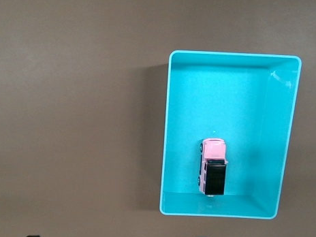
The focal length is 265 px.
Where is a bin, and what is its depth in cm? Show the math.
Location: (219, 99)
Edges: (164, 131), (288, 139)
Size in pixels = √((288 − 164)² + (139 − 131)²) = 124 px
True size ≈ 25.5 cm
Depth = focal length × true size ÷ size in pixels = 265 × 25.5 ÷ 124 = 54.5 cm
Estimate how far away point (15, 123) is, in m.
0.610
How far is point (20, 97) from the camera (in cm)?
59.8
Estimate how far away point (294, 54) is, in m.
0.571
